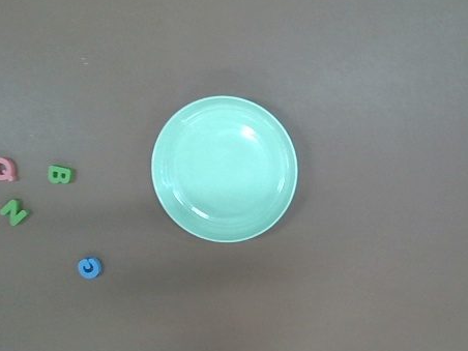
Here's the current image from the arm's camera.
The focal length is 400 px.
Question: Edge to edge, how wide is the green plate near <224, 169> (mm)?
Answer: 199mm

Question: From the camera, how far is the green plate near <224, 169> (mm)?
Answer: 565mm

